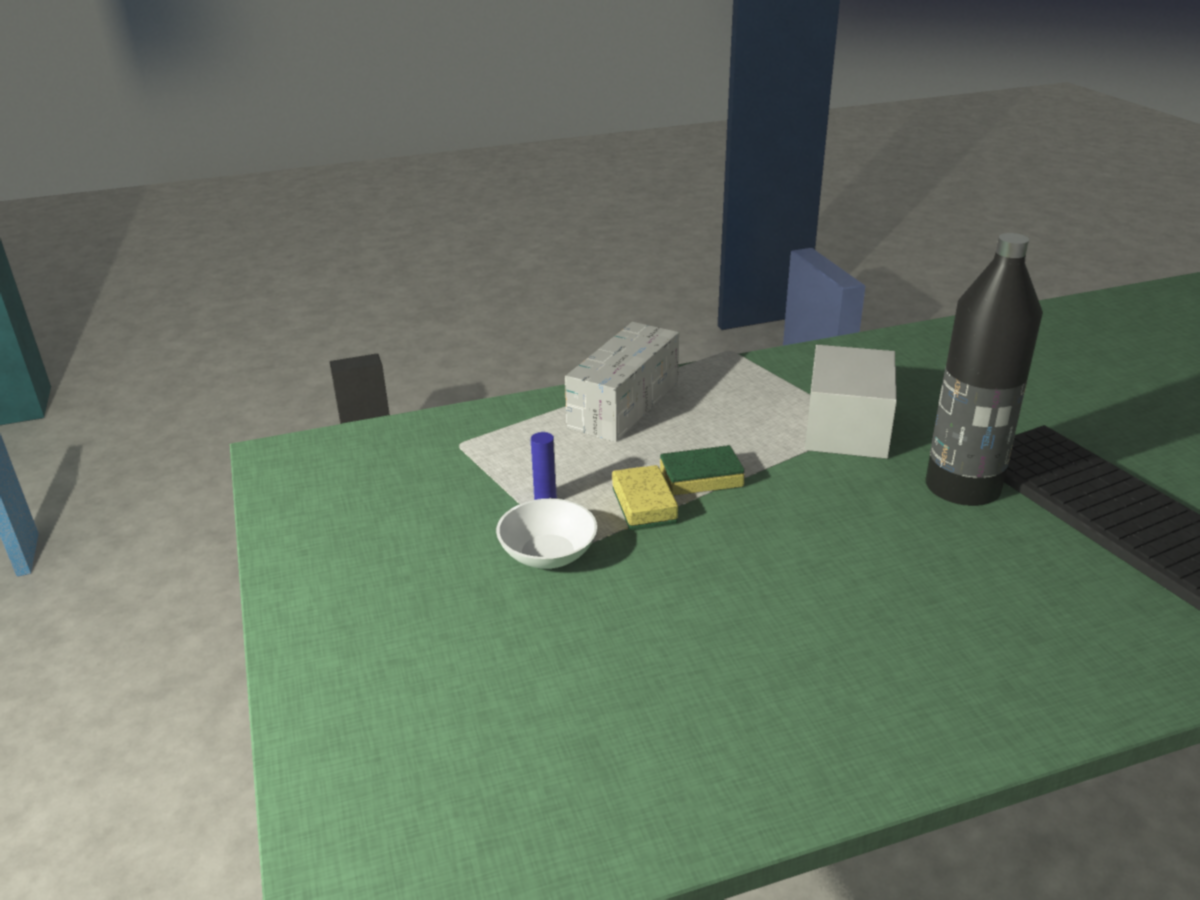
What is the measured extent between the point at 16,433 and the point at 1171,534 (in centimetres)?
311.2

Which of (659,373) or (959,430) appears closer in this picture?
(959,430)

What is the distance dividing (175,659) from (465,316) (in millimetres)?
1820

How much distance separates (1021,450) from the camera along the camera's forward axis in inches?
50.36

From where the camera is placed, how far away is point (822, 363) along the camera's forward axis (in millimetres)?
1334

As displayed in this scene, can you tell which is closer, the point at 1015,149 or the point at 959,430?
the point at 959,430

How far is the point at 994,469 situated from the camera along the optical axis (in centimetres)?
118.7

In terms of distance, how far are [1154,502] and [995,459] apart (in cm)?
18.9

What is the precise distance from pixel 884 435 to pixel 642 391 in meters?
0.315

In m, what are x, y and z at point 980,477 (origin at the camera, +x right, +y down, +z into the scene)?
(0.436, 0.032, 1.190)

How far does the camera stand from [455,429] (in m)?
1.377

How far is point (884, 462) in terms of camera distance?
1.293 m

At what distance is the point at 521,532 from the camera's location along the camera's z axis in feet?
3.810

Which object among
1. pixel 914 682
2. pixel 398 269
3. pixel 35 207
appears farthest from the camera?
pixel 35 207

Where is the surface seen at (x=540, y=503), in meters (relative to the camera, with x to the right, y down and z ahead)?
(-0.067, 0.060, 1.173)

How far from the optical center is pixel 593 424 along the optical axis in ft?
4.414

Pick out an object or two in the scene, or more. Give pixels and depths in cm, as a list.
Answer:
- cylinder (543, 465): 119.3 cm

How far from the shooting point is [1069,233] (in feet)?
14.361
